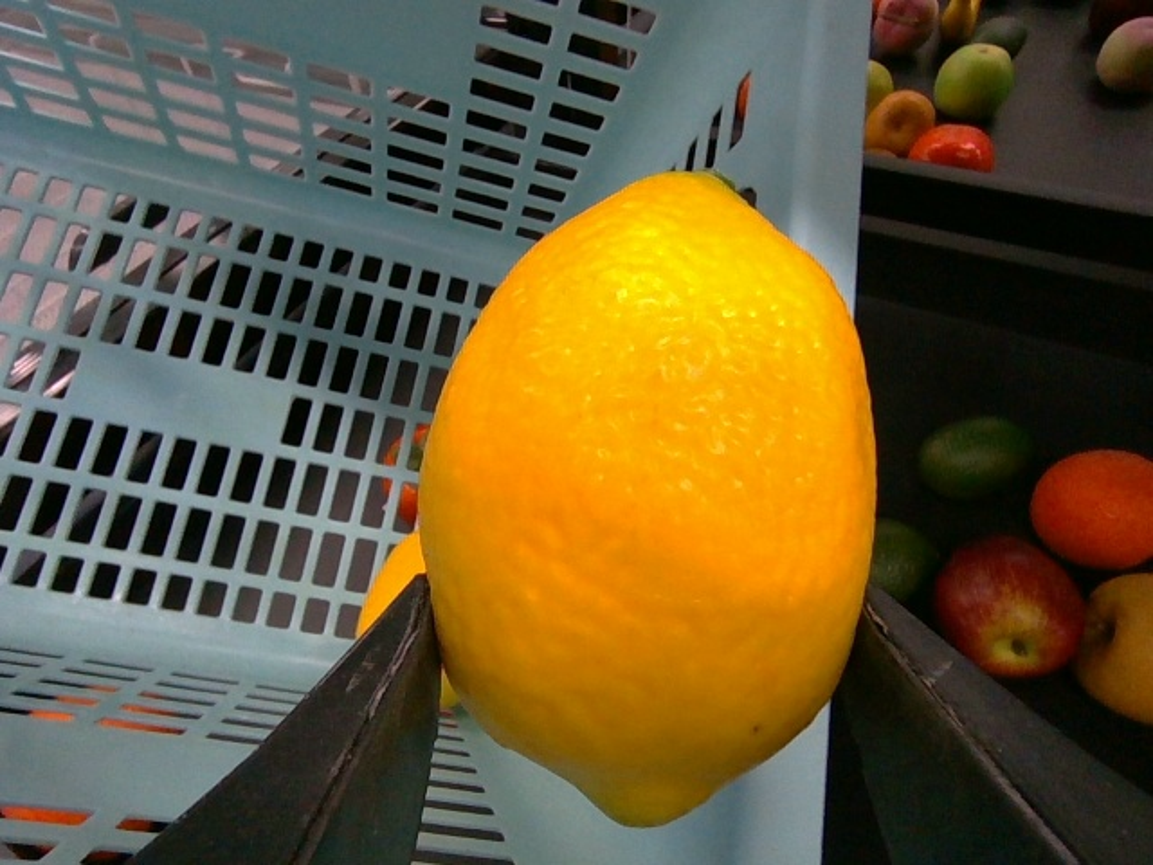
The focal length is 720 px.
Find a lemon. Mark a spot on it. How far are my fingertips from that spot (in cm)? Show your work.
Where the fingertips would meet: pixel (633, 602), depth ~ 10.0 cm
Lemon: pixel (649, 489), depth ~ 7.1 cm
Ahead = object depth - fingertip depth = 7.1 - 10.0 = -2.9 cm
Right of the fingertips ~ -0.1 cm
Down from the fingertips ~ -1.8 cm
Distance = sqrt(ahead**2 + right**2 + down**2) = sqrt((-2.9)**2 + (-0.1)**2 + (-1.8)**2) = 3.4 cm
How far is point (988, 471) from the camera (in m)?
0.53
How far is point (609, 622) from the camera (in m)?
0.07
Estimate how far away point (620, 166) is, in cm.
27.6
